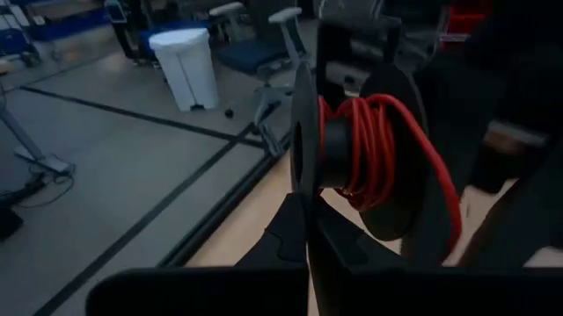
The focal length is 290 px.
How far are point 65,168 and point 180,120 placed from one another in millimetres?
886

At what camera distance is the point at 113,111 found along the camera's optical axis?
2720 millimetres

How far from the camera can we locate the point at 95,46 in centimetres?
482.0

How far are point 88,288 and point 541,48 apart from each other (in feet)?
5.252

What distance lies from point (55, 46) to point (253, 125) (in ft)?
14.815

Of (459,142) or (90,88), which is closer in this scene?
(459,142)

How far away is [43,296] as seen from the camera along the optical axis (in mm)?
1236

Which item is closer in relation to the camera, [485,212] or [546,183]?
[546,183]

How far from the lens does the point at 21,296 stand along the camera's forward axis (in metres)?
1.250

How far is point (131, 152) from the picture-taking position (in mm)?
2110

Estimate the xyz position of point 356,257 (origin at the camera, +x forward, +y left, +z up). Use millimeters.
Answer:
(62, -16, -21)

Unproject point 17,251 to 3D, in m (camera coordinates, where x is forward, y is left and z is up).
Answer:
(1.460, 1.378, -0.473)

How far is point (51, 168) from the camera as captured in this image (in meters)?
1.999

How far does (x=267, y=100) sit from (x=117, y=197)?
1252 mm

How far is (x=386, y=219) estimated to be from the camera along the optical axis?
10.7 cm

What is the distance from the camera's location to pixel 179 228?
144.8 cm

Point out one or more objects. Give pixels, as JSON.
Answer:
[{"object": "thin red wire", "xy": [369, 140]}]

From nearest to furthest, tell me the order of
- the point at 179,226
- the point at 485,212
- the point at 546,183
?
the point at 546,183, the point at 485,212, the point at 179,226
